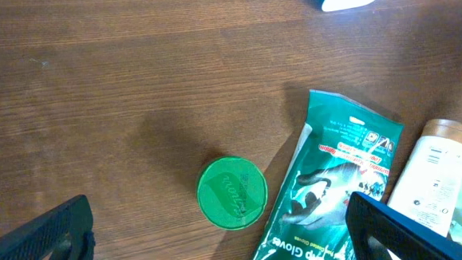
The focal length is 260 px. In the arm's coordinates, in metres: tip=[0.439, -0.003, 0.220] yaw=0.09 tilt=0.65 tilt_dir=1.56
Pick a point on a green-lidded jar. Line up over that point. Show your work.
Green-lidded jar: at (231, 181)
Spot straight below the gripper: (206, 183)
Offset right in the picture ≈ 0.023 m
Offset up in the picture ≈ 0.002 m
Picture right, in the arm's axes = (cos(yaw), sin(yaw)) = (cos(0.09), sin(0.09)) = (0.996, 0.090)
Picture up, in the arm's axes = (-sin(yaw), cos(yaw)) = (-0.090, 0.996)
Move = offset right · picture right + offset up · picture up = 0.023 · (0.996, 0.090) + 0.002 · (-0.090, 0.996) = (0.023, 0.004) m
New position = tip + move = (0.439, -0.003) + (0.023, 0.004) = (0.462, 0.001) m
Length of the move = √(0.023² + 0.004²) = 0.023 m
Lined up before the move (within 0.02 m)? 0.023 ≥ 0.02, so no
